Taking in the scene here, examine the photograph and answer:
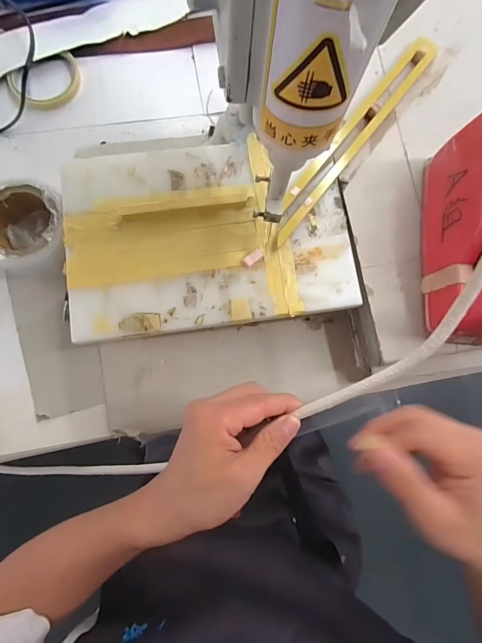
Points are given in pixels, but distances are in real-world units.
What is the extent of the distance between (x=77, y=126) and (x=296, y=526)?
0.588 metres

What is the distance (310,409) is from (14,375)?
0.330 meters

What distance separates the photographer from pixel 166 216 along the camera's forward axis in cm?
35.8

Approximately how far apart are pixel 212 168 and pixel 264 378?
0.243 m

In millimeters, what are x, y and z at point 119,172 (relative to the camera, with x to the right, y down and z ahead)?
(-130, -159, 369)

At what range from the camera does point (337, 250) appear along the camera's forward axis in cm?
36.8

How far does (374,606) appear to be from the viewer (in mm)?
525

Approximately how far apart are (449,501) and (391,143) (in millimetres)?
361

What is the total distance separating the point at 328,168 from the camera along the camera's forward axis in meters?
0.378

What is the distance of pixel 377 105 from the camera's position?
384 mm

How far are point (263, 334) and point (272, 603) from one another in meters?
0.255

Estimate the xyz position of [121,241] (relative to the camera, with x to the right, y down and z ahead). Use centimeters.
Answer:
(-12.4, -8.3, 35.6)

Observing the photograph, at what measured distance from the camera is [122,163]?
371 millimetres

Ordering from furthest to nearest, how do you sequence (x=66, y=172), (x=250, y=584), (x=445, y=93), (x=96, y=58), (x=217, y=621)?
(x=96, y=58) > (x=445, y=93) > (x=66, y=172) > (x=250, y=584) > (x=217, y=621)

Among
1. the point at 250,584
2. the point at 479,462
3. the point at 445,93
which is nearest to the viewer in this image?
the point at 479,462

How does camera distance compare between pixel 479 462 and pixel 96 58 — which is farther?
pixel 96 58

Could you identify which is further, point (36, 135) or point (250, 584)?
point (36, 135)

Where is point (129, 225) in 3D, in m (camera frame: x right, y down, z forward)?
(-0.117, -0.101, 0.359)

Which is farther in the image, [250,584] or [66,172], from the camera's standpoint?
[66,172]

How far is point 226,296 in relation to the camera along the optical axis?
35.4 centimetres

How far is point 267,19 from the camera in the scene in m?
0.159

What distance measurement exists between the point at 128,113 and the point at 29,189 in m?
0.171

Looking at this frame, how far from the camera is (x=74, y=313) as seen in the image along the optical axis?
343 millimetres
